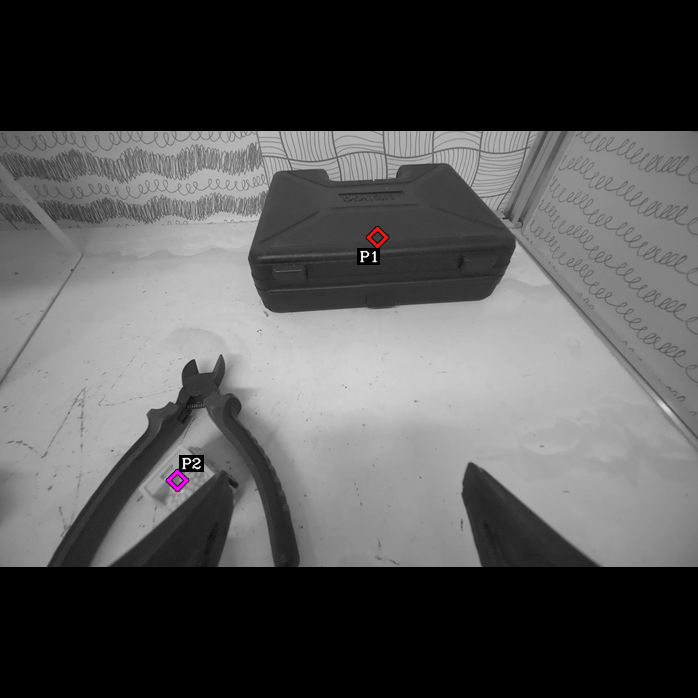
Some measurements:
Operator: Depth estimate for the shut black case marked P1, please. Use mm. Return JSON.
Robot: {"value_mm": 210}
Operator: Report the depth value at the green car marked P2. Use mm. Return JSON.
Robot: {"value_mm": 130}
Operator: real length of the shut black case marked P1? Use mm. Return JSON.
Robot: {"value_mm": 221}
